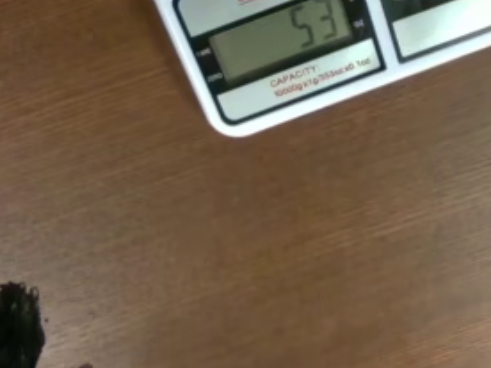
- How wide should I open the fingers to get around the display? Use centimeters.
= 1.8
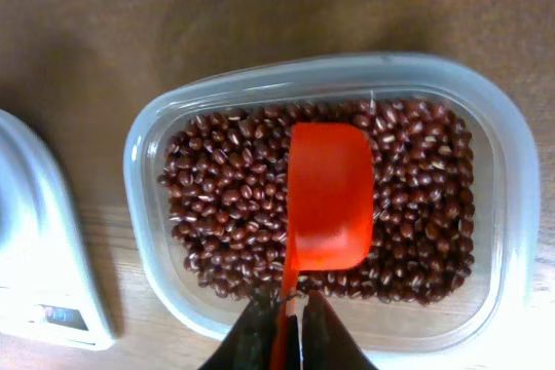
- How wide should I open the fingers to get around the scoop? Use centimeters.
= 3.0
